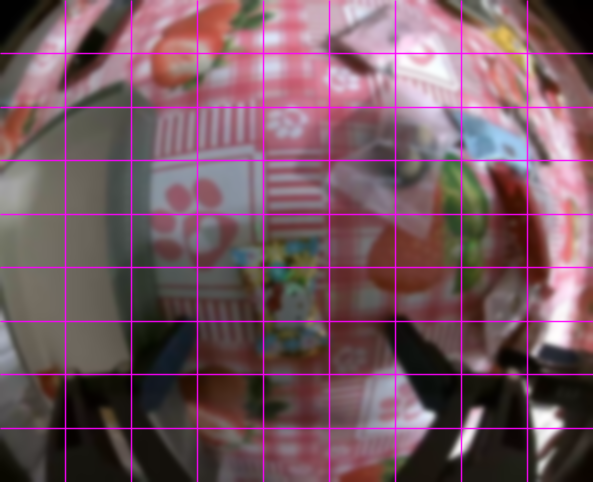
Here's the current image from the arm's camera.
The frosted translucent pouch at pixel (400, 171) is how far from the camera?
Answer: Roughly 3.3in.
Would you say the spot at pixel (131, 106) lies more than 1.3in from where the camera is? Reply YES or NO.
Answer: YES.
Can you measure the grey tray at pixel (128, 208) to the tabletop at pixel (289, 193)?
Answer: 2.9in
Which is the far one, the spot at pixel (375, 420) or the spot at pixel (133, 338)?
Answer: The spot at pixel (375, 420) is the farther one.
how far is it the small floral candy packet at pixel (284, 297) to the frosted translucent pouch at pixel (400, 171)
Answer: Around 3.0in.
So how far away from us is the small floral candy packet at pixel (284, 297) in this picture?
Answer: That's 4.1in.
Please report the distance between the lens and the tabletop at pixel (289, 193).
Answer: Around 4.0in.
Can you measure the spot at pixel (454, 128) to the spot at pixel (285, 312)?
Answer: Somewhere around 5.2in.
